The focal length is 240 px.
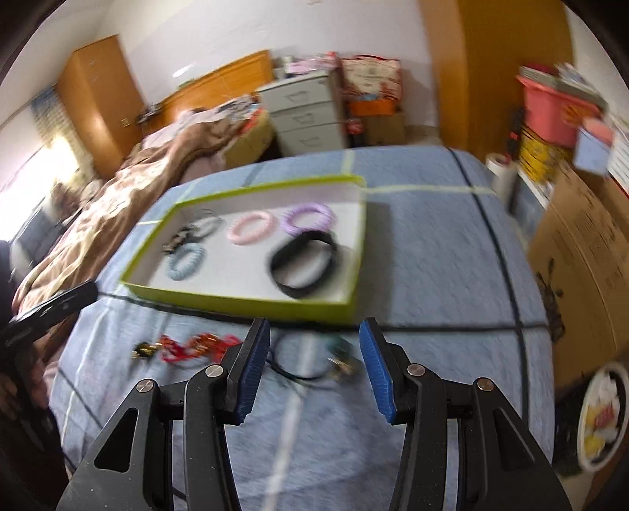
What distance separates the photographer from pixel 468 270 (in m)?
0.165

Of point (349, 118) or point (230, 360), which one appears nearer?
point (230, 360)

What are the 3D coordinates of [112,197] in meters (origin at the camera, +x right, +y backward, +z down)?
(-1.120, -0.968, -0.370)

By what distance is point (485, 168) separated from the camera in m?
0.262

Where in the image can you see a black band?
[304, 263]

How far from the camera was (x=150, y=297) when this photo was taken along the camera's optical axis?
225mm

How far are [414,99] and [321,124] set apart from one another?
732 millimetres

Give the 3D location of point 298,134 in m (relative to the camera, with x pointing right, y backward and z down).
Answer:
(-0.083, -1.242, -0.740)

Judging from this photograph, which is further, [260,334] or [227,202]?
[227,202]

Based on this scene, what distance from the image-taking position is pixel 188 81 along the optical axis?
54.32 inches

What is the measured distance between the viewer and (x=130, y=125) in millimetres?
1501

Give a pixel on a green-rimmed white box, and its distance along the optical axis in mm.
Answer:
(243, 304), 170 mm

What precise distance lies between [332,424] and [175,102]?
93.06 inches

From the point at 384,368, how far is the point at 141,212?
0.820 meters

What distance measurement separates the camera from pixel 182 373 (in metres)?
0.168

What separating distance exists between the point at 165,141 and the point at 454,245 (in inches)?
77.71

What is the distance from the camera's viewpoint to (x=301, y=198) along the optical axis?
26.7 centimetres

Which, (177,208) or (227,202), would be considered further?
(177,208)

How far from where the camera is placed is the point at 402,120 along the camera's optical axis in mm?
1236
